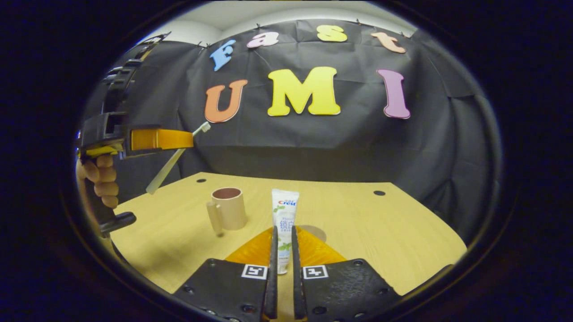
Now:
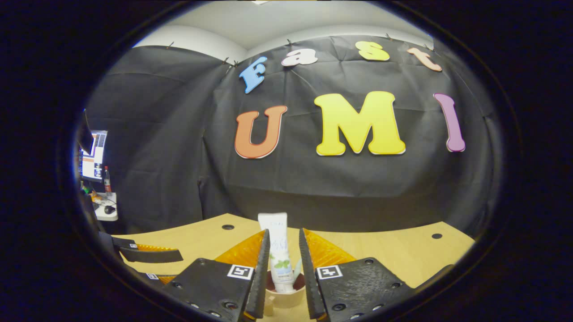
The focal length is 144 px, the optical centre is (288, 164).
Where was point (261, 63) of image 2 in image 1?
[230, 45]
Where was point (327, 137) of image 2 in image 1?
[275, 102]
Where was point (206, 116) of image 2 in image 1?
[181, 92]
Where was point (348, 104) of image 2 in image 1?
[294, 77]
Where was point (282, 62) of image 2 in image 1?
[247, 44]
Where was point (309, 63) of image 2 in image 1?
[270, 45]
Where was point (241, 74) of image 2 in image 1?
[212, 55]
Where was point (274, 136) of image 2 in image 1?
[236, 103]
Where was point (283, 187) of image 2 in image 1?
[241, 142]
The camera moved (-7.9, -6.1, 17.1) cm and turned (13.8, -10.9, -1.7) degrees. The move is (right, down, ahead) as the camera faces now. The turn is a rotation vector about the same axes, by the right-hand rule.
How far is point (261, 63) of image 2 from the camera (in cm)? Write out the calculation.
In image 1: (230, 45)
Lens distortion: too large to triangulate
Estimated depth ~ 76.6 cm
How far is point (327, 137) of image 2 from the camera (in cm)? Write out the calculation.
In image 1: (275, 102)
Lens distortion: too large to triangulate
Estimated depth ~ 53.6 cm
